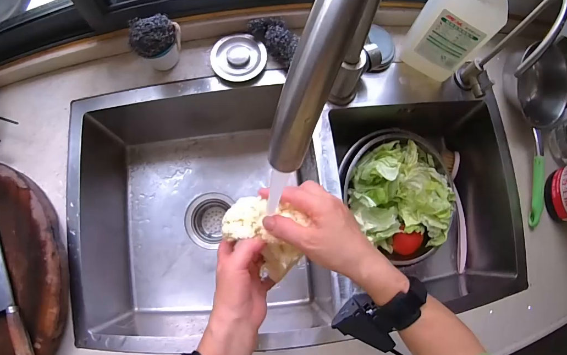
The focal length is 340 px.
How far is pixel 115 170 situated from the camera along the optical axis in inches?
23.91

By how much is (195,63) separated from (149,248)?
1.194 ft

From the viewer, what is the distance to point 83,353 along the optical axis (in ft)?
1.306

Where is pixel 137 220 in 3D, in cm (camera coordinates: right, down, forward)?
(-28.7, 8.6, 62.4)

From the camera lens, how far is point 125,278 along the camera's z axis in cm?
58.8

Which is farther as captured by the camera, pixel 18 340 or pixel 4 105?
pixel 4 105

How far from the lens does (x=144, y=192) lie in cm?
63.8

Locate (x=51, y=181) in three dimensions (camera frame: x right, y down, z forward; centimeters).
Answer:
(-37.4, 0.8, 45.5)

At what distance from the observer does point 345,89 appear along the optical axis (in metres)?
0.485

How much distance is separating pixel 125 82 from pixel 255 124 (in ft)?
0.941

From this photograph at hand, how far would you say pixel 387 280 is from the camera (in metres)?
0.312

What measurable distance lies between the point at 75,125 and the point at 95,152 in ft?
0.210

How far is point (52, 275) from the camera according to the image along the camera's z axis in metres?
0.380

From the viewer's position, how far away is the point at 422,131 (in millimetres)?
734

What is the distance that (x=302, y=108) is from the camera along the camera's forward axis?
16.8 cm

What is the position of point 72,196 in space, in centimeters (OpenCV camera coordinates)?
(-32.7, 3.2, 45.4)

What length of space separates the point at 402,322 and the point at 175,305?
0.453 meters

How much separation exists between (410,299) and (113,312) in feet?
1.567

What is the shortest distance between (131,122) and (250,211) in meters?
0.417
